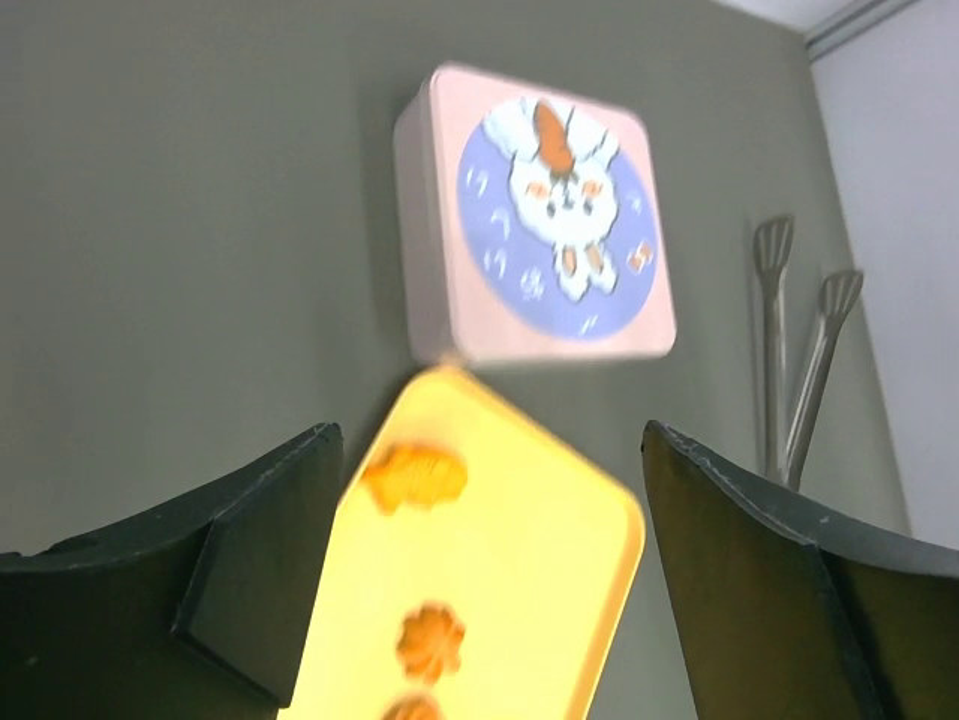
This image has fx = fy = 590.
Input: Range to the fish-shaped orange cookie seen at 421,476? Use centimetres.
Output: Around 34.9 centimetres.
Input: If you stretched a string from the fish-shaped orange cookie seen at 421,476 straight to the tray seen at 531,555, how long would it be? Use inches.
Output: Around 4.1 inches.
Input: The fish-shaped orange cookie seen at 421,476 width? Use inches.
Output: Around 1.5 inches.
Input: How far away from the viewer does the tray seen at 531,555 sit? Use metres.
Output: Around 0.395 metres.
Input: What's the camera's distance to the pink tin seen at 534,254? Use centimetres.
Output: Around 36.1 centimetres.
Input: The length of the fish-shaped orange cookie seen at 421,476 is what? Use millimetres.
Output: Around 62 millimetres.
